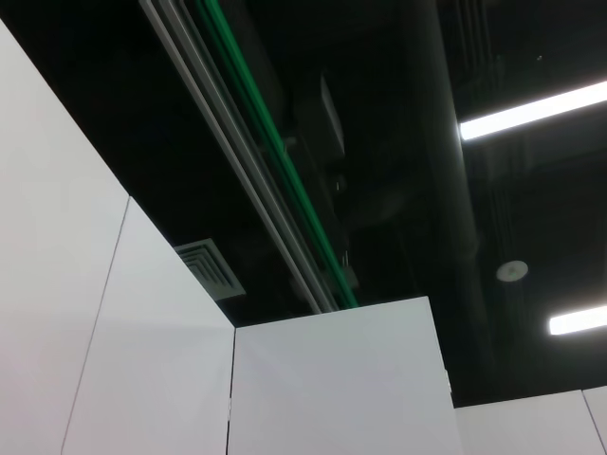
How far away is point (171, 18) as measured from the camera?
194.1cm

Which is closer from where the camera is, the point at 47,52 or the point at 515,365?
the point at 47,52

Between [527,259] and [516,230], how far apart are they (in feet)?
0.915

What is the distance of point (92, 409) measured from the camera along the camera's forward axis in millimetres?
696

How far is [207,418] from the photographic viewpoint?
3.163ft

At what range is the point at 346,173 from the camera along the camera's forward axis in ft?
9.288

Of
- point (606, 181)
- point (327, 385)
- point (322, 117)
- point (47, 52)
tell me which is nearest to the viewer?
point (327, 385)

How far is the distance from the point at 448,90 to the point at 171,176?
1.280m

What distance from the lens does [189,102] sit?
2304mm

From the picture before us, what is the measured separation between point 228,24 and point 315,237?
1100mm

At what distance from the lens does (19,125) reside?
683mm

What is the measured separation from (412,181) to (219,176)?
0.965 metres

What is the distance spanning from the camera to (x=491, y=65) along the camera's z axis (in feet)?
8.184

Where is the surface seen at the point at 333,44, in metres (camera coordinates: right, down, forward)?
(0.145, -0.754, 2.339)

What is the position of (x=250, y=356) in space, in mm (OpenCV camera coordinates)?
(-89, 242, 1107)

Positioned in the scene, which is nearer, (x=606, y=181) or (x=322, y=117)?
(x=322, y=117)

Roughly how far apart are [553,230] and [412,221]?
0.908 m

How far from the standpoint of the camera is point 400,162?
9.188 ft

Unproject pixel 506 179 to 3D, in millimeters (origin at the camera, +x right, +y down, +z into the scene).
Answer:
(1092, -267, 3031)

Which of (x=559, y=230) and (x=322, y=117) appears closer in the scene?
(x=322, y=117)

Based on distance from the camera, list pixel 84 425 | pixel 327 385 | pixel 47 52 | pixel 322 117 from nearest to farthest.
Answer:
pixel 84 425, pixel 327 385, pixel 47 52, pixel 322 117

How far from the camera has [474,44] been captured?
242.8 cm

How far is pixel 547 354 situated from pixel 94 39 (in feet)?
12.534
